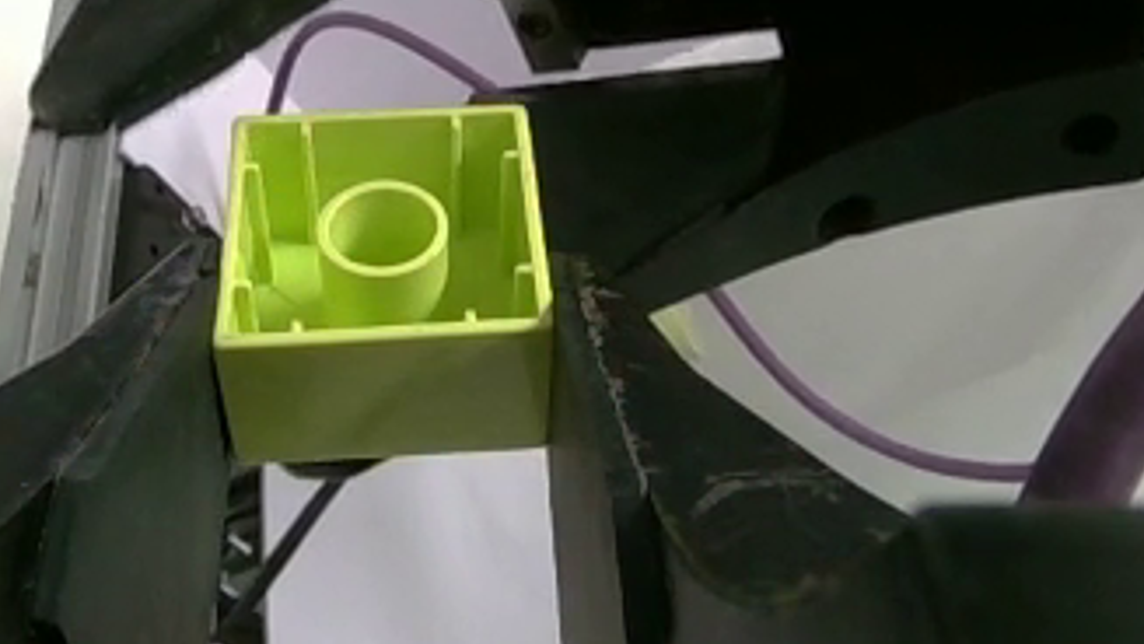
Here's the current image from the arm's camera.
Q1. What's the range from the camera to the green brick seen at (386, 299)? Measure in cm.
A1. 13.3

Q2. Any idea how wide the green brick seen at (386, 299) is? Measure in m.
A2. 0.031

